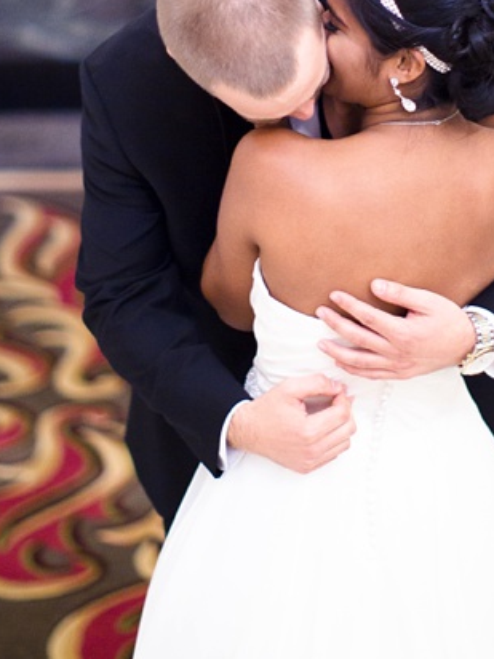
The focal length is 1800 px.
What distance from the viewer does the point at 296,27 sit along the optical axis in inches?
73.3

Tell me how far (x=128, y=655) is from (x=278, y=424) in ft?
5.53

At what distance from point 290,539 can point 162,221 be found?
20.0 inches

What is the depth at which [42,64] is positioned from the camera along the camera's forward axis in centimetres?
695

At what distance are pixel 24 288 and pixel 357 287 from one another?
11.0 ft

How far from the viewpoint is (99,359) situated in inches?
193

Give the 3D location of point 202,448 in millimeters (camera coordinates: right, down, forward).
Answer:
(-55, 146, 2239)

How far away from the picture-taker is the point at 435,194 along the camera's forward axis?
204cm

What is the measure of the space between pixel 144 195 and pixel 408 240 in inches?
18.5

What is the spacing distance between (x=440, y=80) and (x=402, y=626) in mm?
646

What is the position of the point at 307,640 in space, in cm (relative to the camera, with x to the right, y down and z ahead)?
(7, 36, 216)

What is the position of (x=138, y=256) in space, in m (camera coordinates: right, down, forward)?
(-0.14, -0.10, 2.39)

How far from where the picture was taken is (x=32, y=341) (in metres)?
5.01

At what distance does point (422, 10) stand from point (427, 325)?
0.37 m

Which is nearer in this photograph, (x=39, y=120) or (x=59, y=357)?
(x=59, y=357)

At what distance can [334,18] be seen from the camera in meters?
2.01

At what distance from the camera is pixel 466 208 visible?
2.08m

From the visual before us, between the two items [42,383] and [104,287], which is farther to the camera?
[42,383]

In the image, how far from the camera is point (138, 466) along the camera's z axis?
108 inches

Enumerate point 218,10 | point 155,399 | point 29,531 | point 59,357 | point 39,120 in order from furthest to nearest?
point 39,120, point 59,357, point 29,531, point 155,399, point 218,10

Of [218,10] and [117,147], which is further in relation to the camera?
[117,147]

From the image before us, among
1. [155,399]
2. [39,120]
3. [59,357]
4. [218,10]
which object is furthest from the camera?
[39,120]

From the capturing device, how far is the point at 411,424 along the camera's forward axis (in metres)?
2.20
